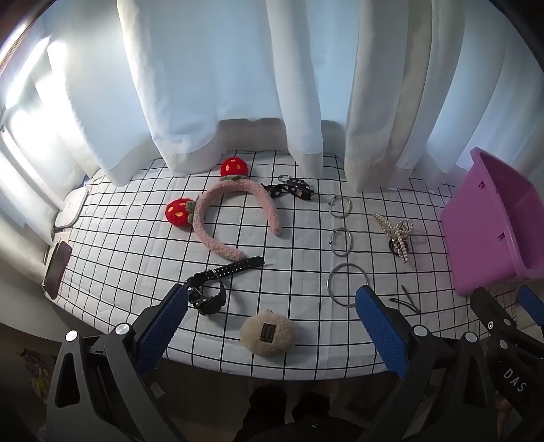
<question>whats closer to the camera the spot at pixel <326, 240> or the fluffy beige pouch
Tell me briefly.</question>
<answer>Looks like the fluffy beige pouch.</answer>
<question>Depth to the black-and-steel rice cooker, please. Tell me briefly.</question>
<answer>I can't spot any black-and-steel rice cooker.</answer>
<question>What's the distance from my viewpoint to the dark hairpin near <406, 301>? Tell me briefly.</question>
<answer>I'd say 0.282 metres.</answer>
